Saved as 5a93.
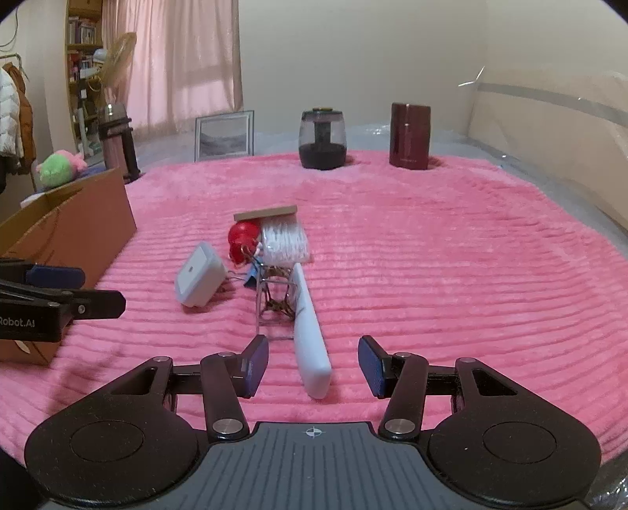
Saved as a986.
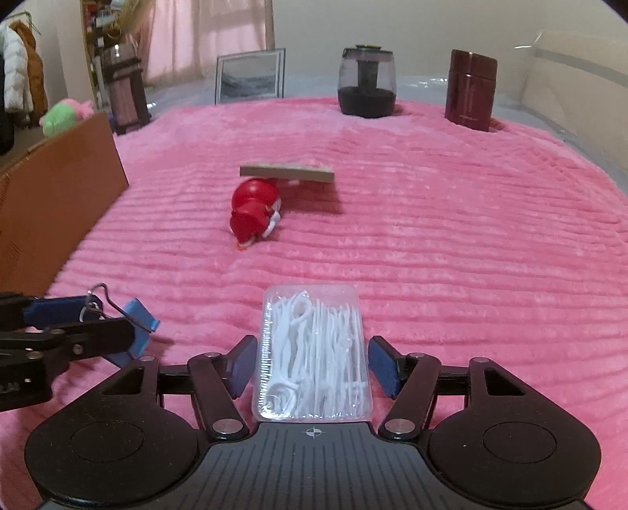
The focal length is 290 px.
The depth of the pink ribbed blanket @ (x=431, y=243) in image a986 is 9 inches.
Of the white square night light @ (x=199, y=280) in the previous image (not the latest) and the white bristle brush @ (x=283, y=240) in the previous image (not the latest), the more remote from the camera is the white bristle brush.
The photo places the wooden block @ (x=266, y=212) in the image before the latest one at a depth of 15 inches.
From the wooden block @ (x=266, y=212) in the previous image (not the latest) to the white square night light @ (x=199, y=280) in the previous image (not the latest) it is 6 inches.
